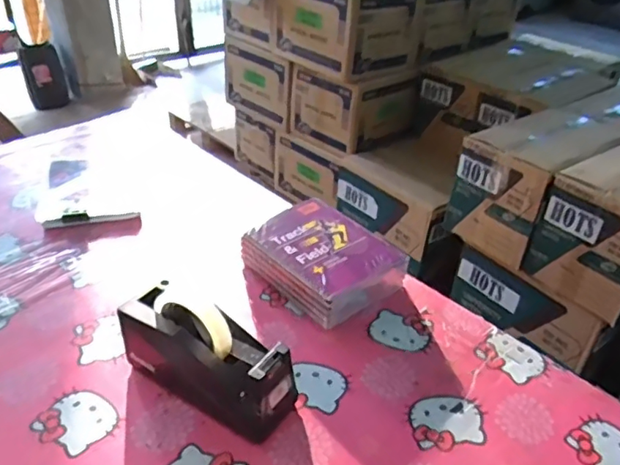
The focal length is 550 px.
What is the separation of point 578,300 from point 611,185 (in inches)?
11.69

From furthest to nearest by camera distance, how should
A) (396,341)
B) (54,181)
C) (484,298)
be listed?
1. (484,298)
2. (54,181)
3. (396,341)

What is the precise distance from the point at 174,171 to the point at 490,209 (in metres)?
0.868

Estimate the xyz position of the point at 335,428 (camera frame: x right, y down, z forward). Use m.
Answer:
(0.028, 0.214, 0.600)

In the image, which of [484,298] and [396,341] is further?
[484,298]

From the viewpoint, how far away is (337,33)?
1.848 m

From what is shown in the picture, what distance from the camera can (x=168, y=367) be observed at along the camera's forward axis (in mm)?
607

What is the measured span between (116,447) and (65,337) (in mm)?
188

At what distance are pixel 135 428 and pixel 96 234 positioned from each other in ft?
1.284

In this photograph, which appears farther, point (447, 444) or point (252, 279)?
point (252, 279)

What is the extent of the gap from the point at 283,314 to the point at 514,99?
1403 mm

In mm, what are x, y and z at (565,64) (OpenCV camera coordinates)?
(989, -648, 2142)

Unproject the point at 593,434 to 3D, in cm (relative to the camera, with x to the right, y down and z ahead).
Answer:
(31.5, 22.5, 60.8)

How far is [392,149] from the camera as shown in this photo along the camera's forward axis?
2.027 m

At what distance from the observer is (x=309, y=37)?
1950mm

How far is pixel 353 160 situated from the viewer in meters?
1.952

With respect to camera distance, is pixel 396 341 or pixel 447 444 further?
pixel 396 341

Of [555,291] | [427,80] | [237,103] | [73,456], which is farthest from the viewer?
[237,103]

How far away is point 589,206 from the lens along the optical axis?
1.289m

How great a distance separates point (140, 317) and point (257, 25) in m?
1.749

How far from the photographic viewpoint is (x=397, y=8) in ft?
6.003

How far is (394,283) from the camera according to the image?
2.609 ft

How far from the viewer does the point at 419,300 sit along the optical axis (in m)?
0.792
